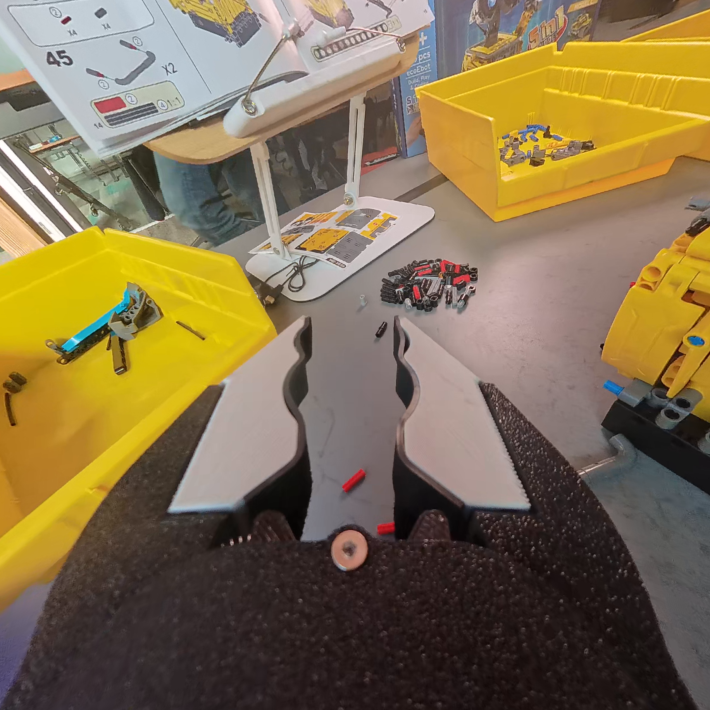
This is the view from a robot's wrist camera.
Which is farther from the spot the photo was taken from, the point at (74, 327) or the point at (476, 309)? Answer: the point at (74, 327)
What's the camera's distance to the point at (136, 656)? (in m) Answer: 0.042 m
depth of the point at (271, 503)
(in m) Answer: 0.067 m
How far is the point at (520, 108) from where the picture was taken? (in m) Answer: 0.494 m
